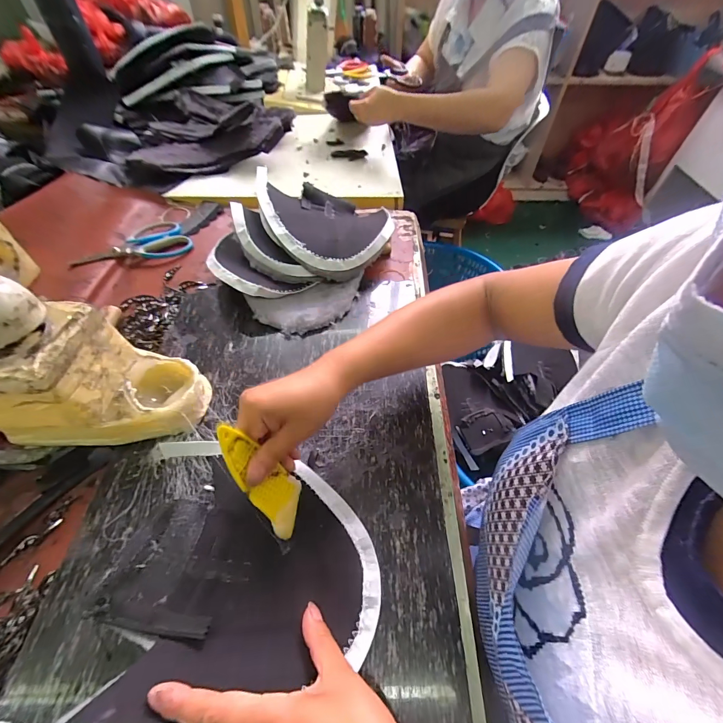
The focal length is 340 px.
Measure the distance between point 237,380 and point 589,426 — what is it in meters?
0.373

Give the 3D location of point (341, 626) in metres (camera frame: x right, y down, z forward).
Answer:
(-0.017, 0.220, 0.282)

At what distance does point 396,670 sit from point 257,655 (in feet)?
0.357

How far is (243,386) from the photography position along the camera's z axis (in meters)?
0.428

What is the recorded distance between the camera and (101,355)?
35.2 centimetres

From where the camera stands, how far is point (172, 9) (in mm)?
1274

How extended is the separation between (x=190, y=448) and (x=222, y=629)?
0.175 metres

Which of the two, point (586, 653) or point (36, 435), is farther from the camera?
point (36, 435)

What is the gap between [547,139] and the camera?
6.393ft

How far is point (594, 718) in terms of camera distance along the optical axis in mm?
164

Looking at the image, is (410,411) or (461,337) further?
(410,411)

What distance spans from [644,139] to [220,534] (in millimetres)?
2374

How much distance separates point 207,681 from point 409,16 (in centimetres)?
252.1

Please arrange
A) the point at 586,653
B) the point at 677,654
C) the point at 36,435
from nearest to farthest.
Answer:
the point at 677,654 → the point at 586,653 → the point at 36,435

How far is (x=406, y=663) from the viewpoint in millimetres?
271

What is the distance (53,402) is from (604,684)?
1.444ft

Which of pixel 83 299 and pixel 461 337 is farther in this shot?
pixel 83 299

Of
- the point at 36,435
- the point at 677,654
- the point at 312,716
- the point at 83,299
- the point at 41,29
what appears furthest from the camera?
the point at 41,29

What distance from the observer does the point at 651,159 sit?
1671 mm

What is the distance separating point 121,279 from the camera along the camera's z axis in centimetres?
57.3

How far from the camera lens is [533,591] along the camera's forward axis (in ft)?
0.715

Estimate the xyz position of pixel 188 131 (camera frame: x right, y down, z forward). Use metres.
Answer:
(-0.423, -0.560, 0.830)

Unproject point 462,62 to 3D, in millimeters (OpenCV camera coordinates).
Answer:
(258, -763, 870)
